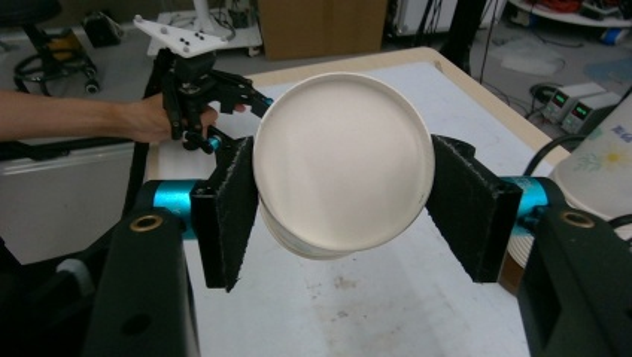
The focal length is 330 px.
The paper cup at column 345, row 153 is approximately 55 millimetres in width.
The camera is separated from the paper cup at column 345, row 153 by 102 millimetres.
